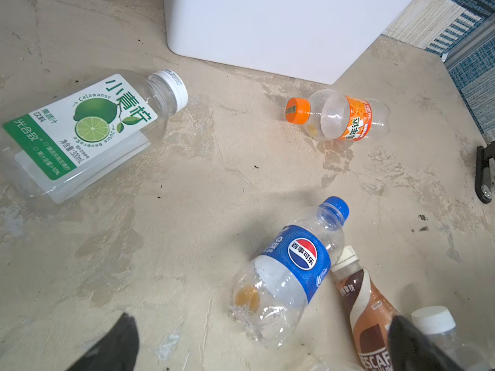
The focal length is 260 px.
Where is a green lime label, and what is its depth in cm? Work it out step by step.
Position in the image: (65, 133)
Opposite edges: (68, 96), (95, 157)
Size in pixels = √((95 − 68)² + (157 − 96)²) = 67 px
Real size ≈ 5.4 cm
Depth = focal length × real size / size in pixels = 260 × 5.4 / 67 = 21.0 cm
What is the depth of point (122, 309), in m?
0.20
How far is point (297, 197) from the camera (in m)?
0.32
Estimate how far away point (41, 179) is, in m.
0.18
